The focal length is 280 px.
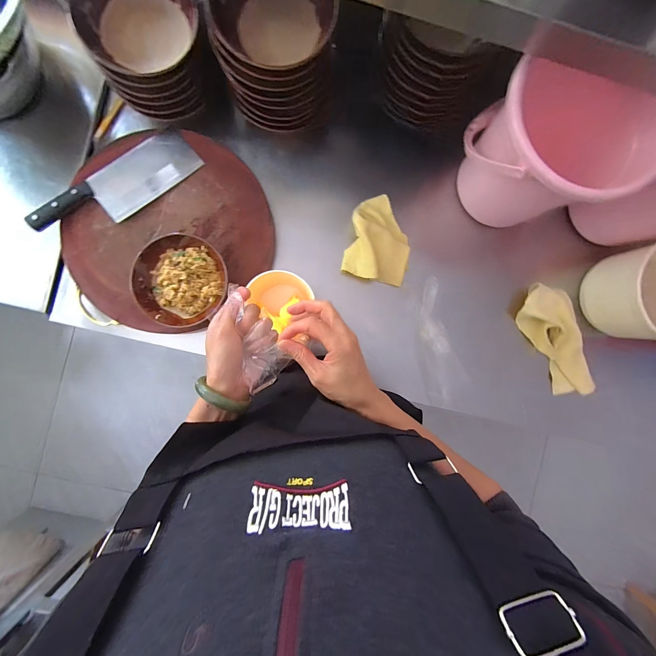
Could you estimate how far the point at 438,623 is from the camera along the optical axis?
0.422ft

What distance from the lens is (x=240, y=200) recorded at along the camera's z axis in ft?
1.805

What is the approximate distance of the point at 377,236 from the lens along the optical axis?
1.826ft

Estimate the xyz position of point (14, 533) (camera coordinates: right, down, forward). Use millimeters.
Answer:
(-1214, 795, 1082)

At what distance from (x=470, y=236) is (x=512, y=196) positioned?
18.0 cm

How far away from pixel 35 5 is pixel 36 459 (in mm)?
1877

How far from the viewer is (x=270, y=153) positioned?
59.8 centimetres

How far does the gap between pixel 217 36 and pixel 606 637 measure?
0.708 meters

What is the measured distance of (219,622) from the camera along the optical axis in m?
0.133

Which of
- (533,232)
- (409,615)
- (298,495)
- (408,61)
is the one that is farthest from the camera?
(533,232)

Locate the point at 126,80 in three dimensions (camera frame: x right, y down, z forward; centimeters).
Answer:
(-33.5, -41.0, 46.4)

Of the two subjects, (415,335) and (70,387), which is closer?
(415,335)

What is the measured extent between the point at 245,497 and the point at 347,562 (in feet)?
0.259

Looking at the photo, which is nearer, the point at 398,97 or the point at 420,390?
the point at 398,97

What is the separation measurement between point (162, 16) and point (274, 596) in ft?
2.517

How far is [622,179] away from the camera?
1.492 feet

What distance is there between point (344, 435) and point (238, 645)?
0.131 metres

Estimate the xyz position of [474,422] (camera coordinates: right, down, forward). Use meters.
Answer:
(0.789, 0.510, 1.501)

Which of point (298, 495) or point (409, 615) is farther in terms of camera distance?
point (298, 495)

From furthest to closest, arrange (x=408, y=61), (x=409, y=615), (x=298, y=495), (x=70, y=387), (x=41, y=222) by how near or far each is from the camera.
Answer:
1. (x=70, y=387)
2. (x=41, y=222)
3. (x=408, y=61)
4. (x=298, y=495)
5. (x=409, y=615)

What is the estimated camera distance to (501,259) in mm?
703

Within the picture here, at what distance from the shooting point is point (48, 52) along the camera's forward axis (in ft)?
1.812

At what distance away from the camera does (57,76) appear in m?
0.567
